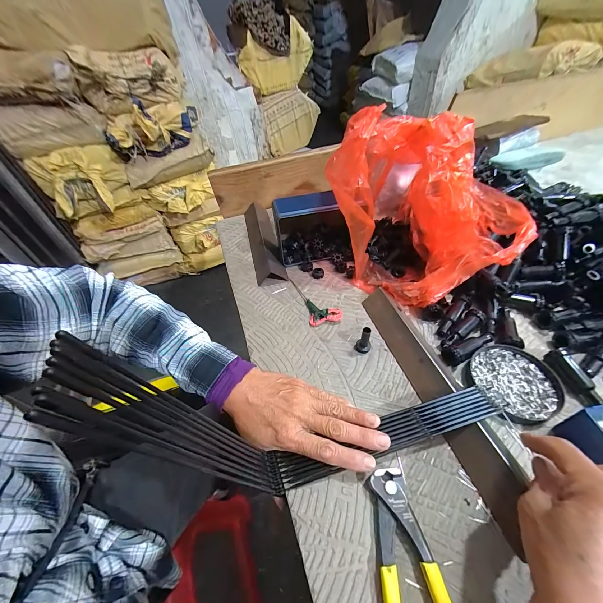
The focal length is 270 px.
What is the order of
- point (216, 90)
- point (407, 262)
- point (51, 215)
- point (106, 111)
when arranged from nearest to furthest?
point (407, 262), point (106, 111), point (51, 215), point (216, 90)

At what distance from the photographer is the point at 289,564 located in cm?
77.8

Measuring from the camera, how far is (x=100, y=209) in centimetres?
144.7

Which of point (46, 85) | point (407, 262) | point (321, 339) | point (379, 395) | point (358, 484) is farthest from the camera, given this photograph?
point (46, 85)

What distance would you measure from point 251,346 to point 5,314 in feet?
0.749

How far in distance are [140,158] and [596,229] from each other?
1749 millimetres

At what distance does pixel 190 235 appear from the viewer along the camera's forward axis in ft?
5.637

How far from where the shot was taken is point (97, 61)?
1.246 meters

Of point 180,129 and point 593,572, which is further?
point 180,129

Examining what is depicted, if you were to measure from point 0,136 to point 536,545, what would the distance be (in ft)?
6.385

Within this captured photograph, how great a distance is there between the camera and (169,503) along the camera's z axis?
0.410m

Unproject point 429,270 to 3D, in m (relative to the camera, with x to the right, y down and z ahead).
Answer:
(0.181, -0.044, 0.383)

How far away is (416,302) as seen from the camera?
0.373m

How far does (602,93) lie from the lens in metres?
0.748

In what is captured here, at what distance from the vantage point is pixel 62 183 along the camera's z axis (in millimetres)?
1299

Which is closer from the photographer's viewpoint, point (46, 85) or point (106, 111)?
point (46, 85)

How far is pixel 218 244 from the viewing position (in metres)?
1.830

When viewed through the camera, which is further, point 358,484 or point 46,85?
point 46,85

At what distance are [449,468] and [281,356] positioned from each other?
0.670 feet

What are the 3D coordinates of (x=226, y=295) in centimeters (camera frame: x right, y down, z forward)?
(-44.4, -3.7, 161.4)

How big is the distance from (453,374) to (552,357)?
11.0cm

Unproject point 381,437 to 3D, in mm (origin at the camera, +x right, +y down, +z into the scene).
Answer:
(73, 123, 245)

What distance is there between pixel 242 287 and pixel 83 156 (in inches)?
56.35
